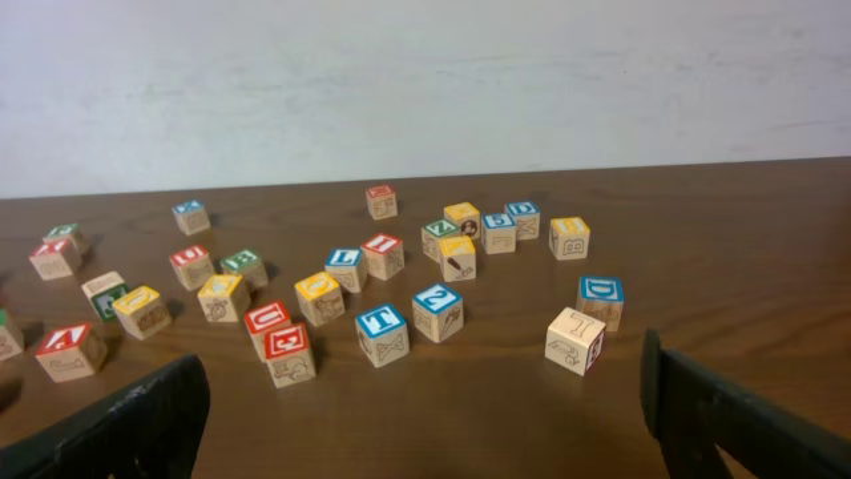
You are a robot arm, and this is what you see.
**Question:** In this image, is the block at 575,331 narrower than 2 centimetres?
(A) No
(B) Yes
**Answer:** (A) No

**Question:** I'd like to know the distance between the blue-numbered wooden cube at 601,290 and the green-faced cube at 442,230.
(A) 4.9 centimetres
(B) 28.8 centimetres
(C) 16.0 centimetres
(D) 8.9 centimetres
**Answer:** (C) 16.0 centimetres

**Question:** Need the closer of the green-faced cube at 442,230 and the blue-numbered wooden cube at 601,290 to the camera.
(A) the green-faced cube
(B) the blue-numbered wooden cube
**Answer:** (B) the blue-numbered wooden cube

